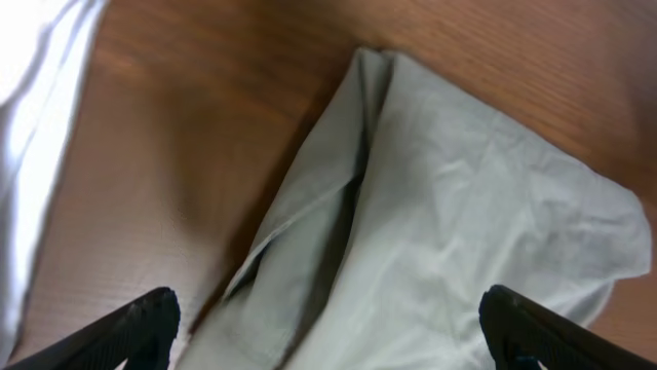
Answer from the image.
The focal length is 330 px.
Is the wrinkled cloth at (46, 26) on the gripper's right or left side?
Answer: left
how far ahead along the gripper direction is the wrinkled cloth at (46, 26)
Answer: 10.3 cm
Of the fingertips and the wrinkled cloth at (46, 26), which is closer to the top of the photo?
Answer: the wrinkled cloth at (46, 26)
